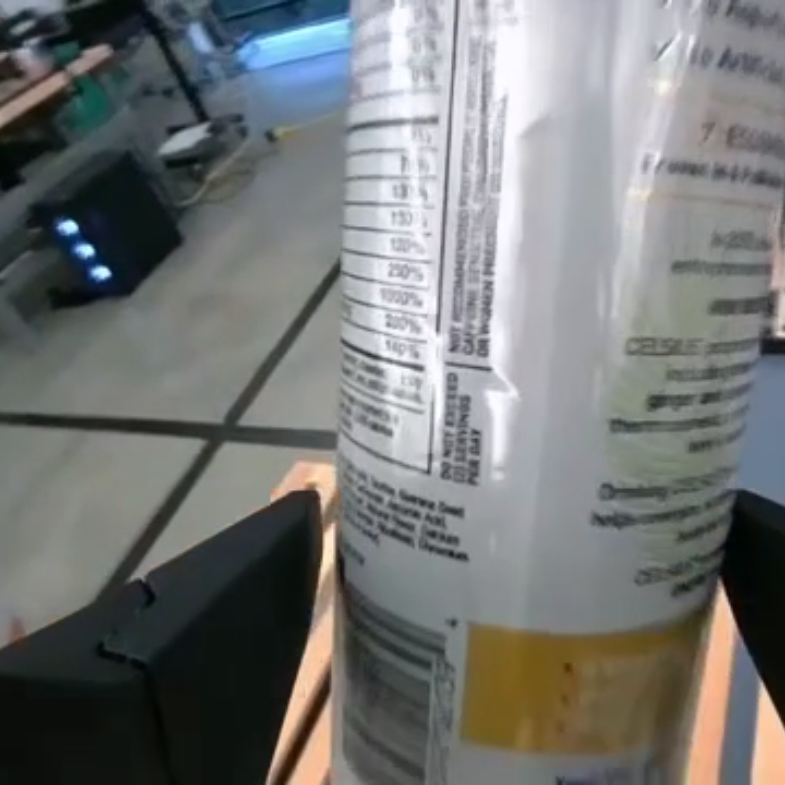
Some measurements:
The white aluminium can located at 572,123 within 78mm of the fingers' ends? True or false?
True.
